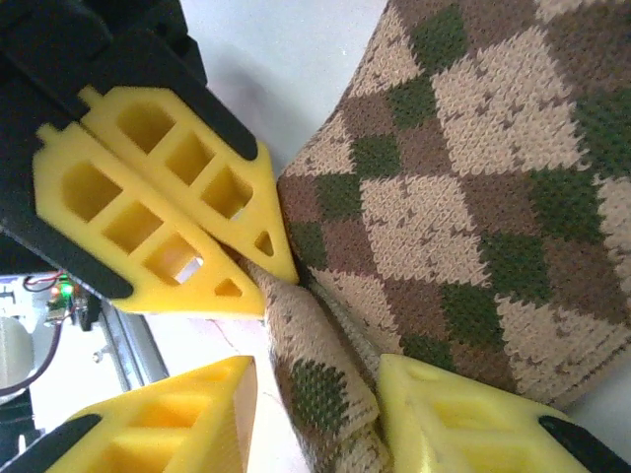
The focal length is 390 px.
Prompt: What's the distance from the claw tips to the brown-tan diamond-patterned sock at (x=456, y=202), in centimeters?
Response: about 5.1 cm

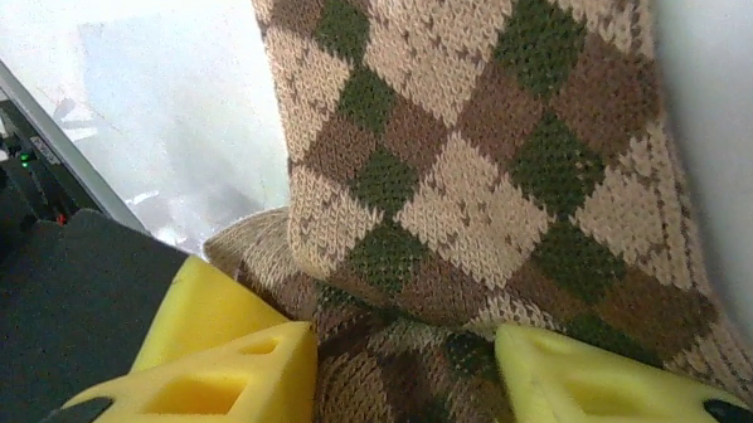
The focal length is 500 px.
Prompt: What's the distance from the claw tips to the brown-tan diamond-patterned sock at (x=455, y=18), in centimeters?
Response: about 6.0 cm

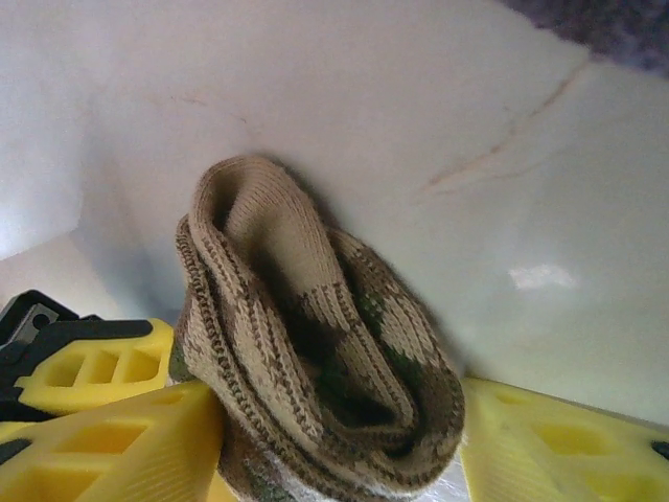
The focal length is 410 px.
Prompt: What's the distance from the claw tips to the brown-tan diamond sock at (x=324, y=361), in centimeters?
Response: about 1.4 cm

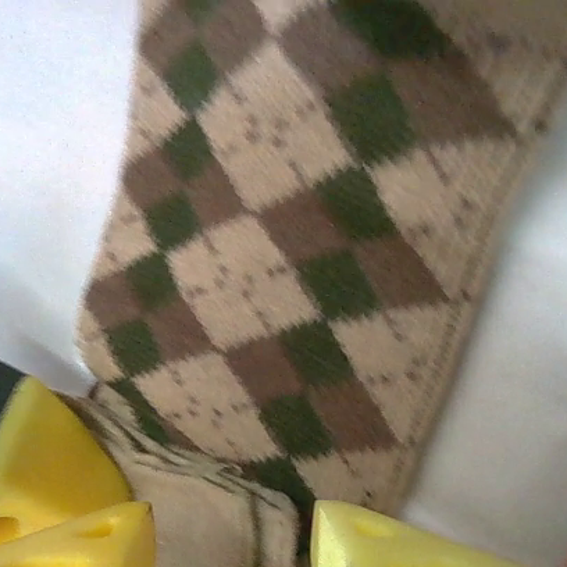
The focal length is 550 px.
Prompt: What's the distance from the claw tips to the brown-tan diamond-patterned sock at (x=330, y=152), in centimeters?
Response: about 6.6 cm

